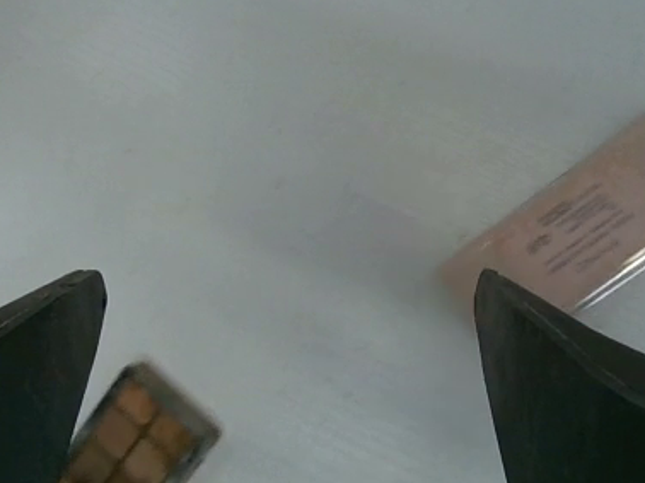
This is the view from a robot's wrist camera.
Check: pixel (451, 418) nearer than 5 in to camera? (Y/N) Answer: N
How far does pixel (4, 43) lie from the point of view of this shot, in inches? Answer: Its depth is about 12.6 in.
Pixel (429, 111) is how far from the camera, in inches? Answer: Approximately 10.8 in.
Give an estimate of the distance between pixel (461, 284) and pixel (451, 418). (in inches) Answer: Approximately 2.2 in.
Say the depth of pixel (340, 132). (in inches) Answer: 11.1 in from the camera.
